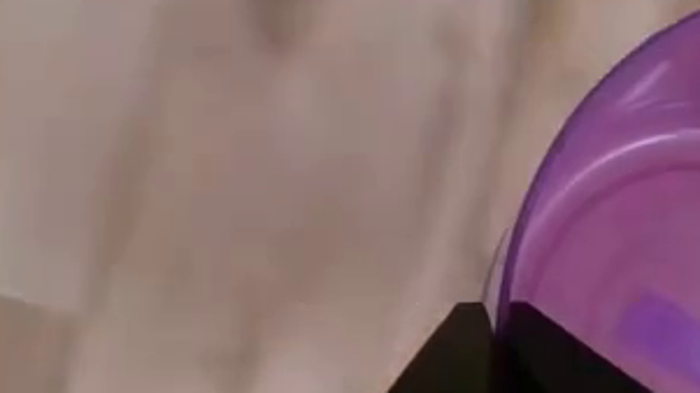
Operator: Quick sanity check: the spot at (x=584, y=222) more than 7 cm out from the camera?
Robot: yes
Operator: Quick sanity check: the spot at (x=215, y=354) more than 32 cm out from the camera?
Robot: no
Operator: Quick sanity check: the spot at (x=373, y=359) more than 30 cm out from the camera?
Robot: no
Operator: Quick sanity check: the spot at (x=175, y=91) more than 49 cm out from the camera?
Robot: no
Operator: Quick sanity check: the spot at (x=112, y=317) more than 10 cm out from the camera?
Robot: yes
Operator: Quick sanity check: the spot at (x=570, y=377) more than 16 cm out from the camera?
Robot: no
